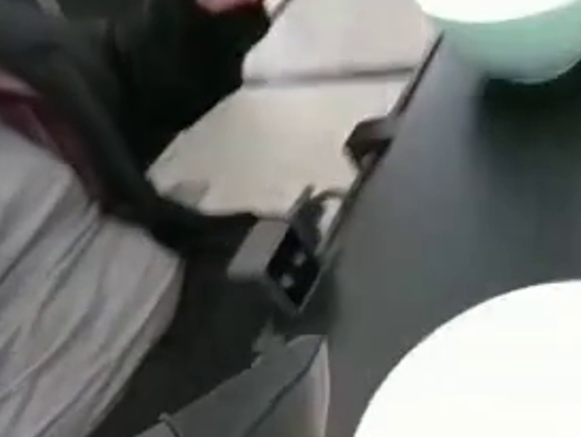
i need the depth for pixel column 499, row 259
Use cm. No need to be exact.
38
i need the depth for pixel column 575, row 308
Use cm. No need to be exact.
25
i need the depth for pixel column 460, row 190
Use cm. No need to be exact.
44
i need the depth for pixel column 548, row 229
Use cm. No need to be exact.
38
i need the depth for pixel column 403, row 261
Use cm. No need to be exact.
42
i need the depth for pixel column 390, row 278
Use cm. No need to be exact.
41
